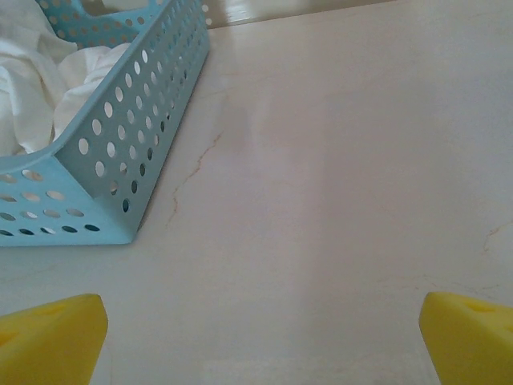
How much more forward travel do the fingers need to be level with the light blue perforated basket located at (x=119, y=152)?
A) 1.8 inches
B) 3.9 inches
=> B
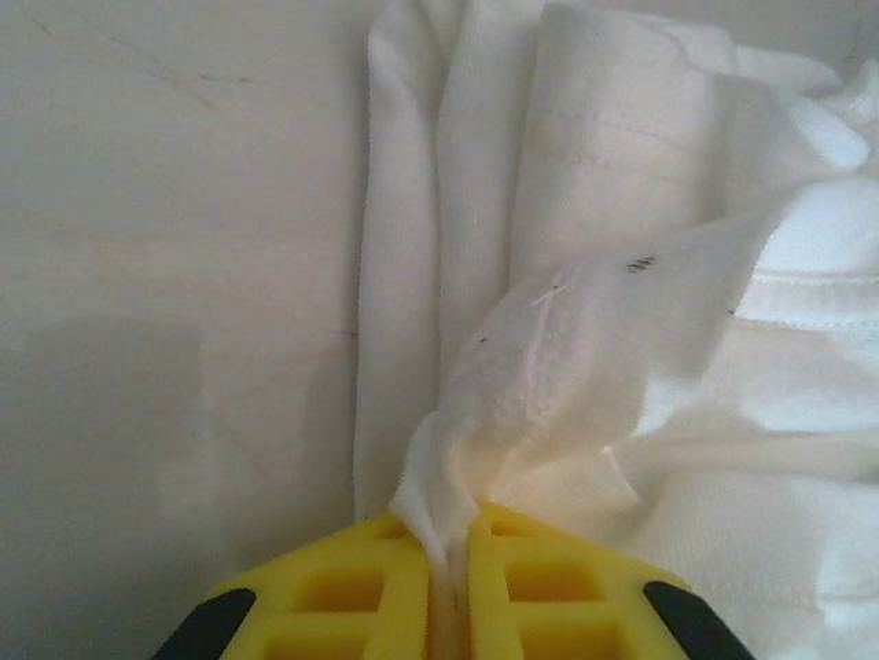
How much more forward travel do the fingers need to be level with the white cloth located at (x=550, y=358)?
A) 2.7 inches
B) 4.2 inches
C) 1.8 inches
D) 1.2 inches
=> D
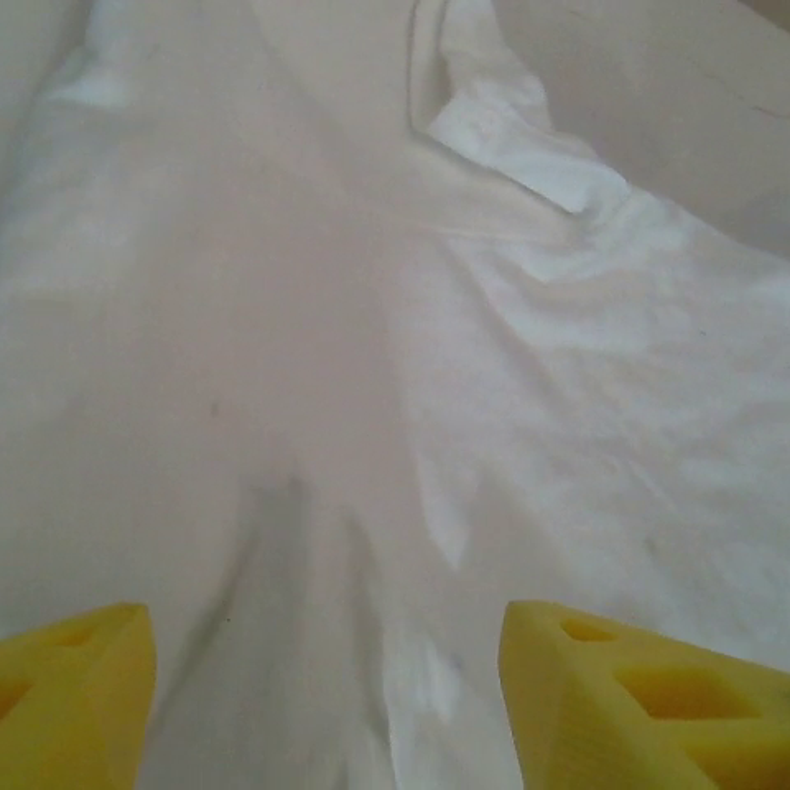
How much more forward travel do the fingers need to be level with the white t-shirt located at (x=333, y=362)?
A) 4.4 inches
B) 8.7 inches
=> A
